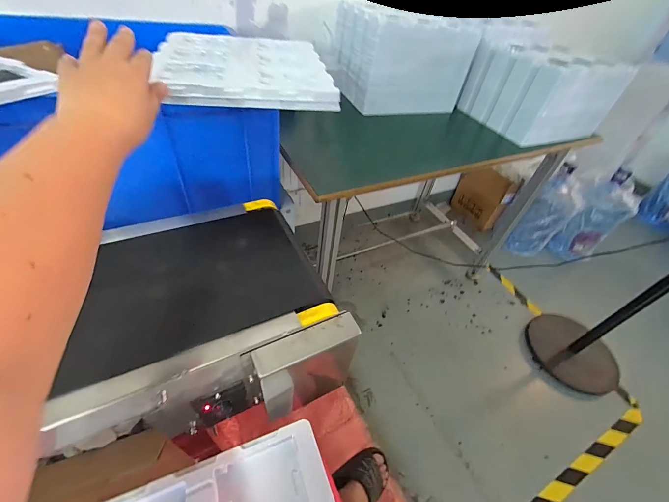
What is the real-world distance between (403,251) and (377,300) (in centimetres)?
32.6

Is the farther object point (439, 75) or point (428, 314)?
point (428, 314)

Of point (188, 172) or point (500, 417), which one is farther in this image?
point (500, 417)

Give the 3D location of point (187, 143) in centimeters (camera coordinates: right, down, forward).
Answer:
(-25.5, -18.6, 51.9)

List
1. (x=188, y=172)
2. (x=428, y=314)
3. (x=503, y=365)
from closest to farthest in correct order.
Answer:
(x=188, y=172)
(x=503, y=365)
(x=428, y=314)

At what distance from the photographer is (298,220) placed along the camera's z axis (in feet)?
4.55

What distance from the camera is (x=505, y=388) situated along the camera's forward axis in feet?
3.63

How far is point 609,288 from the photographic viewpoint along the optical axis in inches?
51.85

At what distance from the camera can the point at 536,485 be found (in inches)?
35.50

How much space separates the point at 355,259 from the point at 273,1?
1021 millimetres

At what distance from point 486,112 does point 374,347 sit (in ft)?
2.90

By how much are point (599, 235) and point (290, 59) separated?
166.5 centimetres

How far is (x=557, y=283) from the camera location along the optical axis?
1.54m

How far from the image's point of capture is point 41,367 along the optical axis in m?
0.16

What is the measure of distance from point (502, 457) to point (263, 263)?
1016mm

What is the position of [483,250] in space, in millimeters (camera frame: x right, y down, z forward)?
(682, -3, 1373)

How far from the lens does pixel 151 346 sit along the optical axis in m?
0.33

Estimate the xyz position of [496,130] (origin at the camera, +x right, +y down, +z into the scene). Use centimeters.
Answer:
(47.9, -35.7, 88.6)

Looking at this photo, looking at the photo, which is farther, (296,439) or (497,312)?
(497,312)

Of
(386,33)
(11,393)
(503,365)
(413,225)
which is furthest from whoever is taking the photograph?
(413,225)

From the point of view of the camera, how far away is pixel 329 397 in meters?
0.98

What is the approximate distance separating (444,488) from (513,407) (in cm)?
39.3

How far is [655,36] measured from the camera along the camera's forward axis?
1.55 m
